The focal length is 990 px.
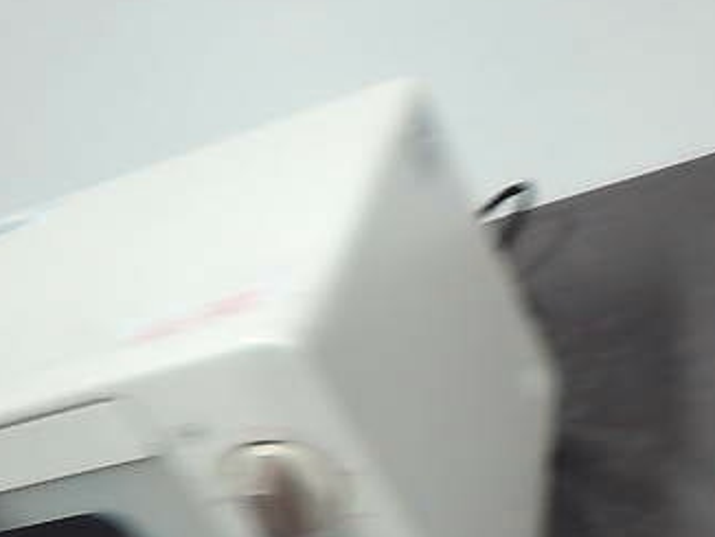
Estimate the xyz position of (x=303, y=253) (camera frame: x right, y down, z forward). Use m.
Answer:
(-0.017, -0.005, 0.318)

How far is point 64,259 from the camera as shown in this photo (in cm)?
42.0

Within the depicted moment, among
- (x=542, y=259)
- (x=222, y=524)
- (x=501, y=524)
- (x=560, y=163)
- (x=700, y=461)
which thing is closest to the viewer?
(x=222, y=524)

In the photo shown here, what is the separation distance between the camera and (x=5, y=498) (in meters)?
0.338

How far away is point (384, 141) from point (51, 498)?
6.86 inches

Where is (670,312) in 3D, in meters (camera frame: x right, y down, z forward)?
(0.181, 0.025, 0.561)

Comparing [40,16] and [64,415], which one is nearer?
[64,415]

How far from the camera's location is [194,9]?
2.430 feet

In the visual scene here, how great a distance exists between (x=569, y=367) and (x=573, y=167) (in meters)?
0.226

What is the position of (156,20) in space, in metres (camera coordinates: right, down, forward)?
(-0.142, -0.176, 0.750)

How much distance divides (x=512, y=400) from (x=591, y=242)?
282mm

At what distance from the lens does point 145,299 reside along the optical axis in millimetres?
343

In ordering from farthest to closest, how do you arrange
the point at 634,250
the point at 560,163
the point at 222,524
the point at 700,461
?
the point at 560,163 → the point at 634,250 → the point at 700,461 → the point at 222,524

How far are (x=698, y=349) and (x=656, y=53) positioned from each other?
0.252m

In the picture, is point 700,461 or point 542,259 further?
point 542,259

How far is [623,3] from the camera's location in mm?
670

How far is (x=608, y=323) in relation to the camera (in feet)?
1.904

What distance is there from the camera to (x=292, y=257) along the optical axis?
1.049ft

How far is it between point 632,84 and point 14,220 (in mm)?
418

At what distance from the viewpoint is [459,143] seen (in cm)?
75.2

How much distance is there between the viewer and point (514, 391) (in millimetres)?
429

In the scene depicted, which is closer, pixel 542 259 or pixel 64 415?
pixel 64 415

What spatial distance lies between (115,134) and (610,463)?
0.500 m
